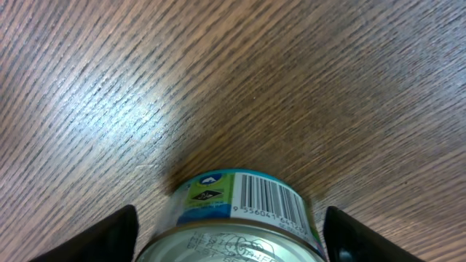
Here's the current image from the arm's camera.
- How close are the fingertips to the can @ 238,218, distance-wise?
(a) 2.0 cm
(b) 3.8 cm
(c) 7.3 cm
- a
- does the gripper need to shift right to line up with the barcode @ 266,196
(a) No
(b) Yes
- b
